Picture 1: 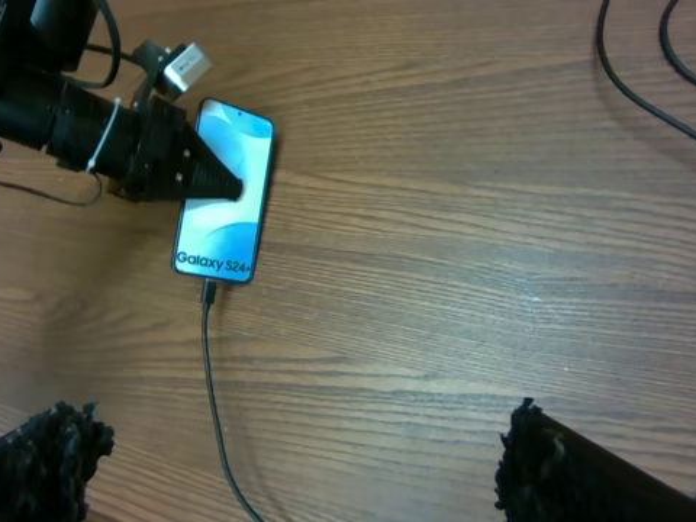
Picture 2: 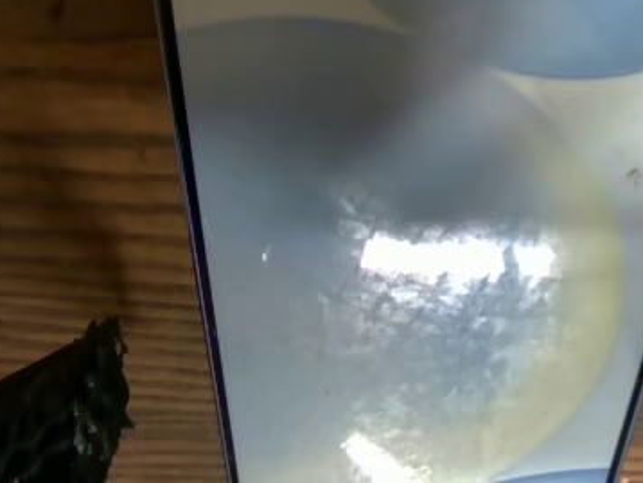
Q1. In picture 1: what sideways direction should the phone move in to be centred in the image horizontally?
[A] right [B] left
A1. [A] right

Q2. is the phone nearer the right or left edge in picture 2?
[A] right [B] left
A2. [A] right

